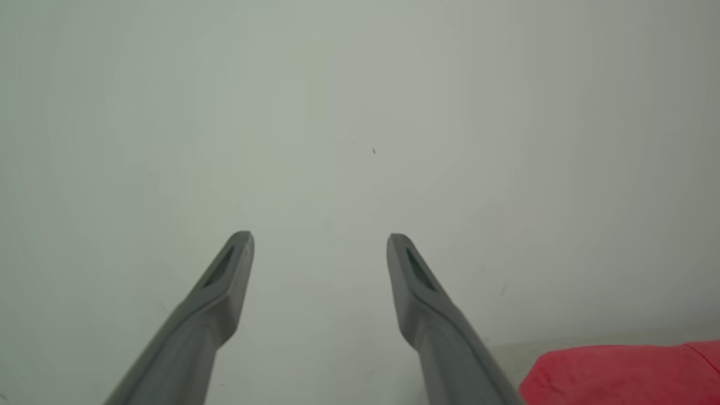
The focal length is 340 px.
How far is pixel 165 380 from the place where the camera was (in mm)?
60

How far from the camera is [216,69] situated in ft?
1.626

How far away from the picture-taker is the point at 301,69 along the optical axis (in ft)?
1.626

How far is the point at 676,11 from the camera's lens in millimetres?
471

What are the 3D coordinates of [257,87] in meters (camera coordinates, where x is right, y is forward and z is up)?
(-0.153, 0.501, 0.172)

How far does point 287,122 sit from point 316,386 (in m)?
0.479

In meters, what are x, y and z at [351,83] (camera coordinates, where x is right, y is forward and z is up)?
(-0.013, 0.500, 0.172)

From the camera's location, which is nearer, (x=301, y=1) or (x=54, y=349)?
(x=301, y=1)

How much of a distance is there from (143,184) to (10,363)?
55.3 cm

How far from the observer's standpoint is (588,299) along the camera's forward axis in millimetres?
565

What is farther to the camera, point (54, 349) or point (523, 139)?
point (54, 349)

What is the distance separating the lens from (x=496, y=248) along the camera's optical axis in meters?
0.549

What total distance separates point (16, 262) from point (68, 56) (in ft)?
1.335

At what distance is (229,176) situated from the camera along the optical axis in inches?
20.85

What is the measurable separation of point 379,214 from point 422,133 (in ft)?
0.446

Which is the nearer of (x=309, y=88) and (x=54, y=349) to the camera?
(x=309, y=88)

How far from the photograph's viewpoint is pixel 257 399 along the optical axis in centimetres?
62.3

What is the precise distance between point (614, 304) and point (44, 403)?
3.752ft

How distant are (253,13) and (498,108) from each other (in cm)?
37.2

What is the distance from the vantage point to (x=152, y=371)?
0.060 metres

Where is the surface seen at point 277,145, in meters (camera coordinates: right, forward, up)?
(-0.127, 0.519, 0.089)
